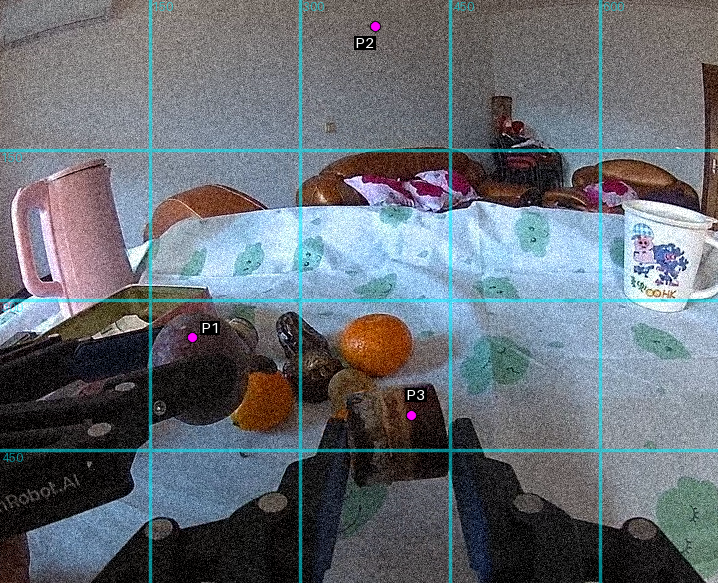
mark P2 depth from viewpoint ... 2.98 meters
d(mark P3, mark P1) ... 0.09 meters
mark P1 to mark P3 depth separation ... 0.03 meters
